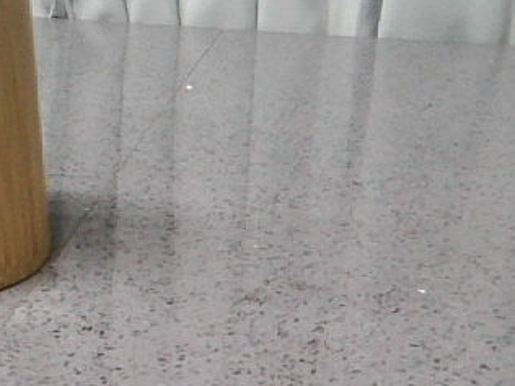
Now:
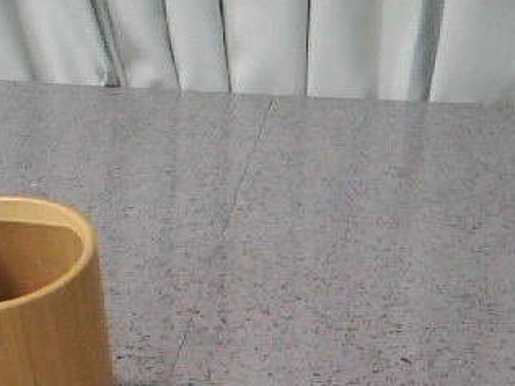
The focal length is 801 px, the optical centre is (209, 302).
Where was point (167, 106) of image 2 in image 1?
[114, 30]
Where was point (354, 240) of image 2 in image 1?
[304, 112]
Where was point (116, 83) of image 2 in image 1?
[63, 15]
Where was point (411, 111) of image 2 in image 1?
[359, 45]
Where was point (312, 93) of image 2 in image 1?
[261, 28]
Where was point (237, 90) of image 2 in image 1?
[186, 23]
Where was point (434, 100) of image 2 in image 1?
[382, 36]
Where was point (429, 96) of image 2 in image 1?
[377, 33]
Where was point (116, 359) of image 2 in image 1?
[47, 176]
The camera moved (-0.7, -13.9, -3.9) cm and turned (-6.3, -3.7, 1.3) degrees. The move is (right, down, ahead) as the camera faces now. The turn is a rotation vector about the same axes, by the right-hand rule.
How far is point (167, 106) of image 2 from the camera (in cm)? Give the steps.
Same point in image 1: (114, 30)
Lens distortion: small
With the camera's turn undone = (114, 30) rotated by (6.3, 3.7, -1.3) degrees = (156, -69)
Disparity in y = -69 - 106 = -175 px
Pixels from centre = -69 - 302 = -371 px
Depth = (focal length × move down - pixels from centre × move ahead) / disparity = (801 × (-13.9) - (-371) × (-3.9)) / (-175) = (-11133.9 - 1446.9) / (-175) = -12580.8 / (-175) = 71.9 cm
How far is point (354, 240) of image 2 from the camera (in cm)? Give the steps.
Same point in image 1: (304, 112)
Lens distortion: small
With the camera's turn undone = (304, 112) rotated by (6.3, 3.7, -1.3) degrees = (356, 11)
Disparity in y = 11 - 240 = -229 px
Pixels from centre = 11 - 302 = -291 px
Depth = (focal length × move down - pixels from centre × move ahead) / disparity = (801 × (-13.9) - (-291) × (-3.9)) / (-229) = (-11133.9 - 1134.9) / (-229) = -12268.8 / (-229) = 53.6 cm
